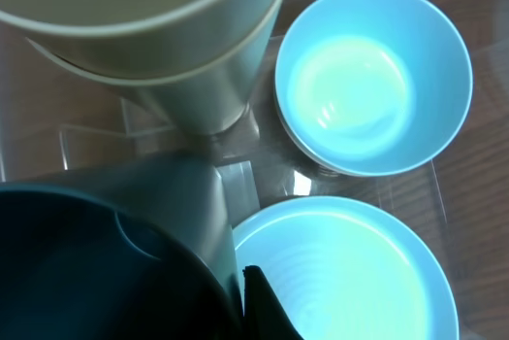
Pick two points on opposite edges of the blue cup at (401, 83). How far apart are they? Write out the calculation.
Real span ≈ 11.9 cm
Opposite edges: (275, 83), (472, 83)
Span in the image = 472 - 275 = 197 px
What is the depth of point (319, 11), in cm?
19.9
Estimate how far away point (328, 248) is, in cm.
23.2
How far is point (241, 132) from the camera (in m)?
0.264
